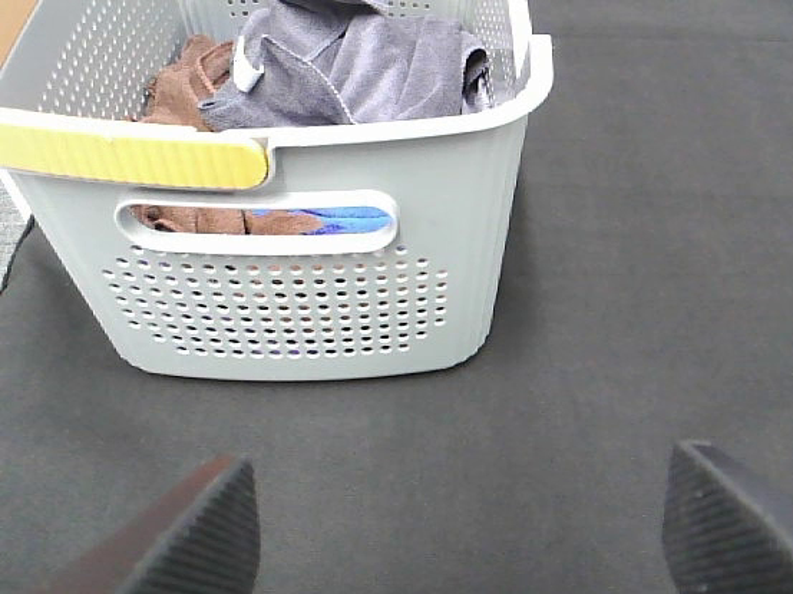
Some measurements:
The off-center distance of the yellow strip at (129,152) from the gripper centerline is 13 centimetres to the left.
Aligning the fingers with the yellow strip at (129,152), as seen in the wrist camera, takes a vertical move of 3 centimetres up.
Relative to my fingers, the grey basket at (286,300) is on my left.
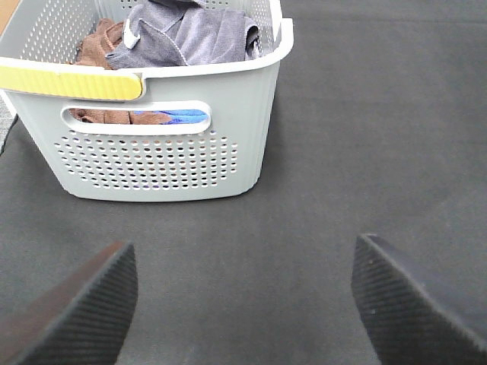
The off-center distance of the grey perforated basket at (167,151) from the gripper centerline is 7 centimetres to the left.
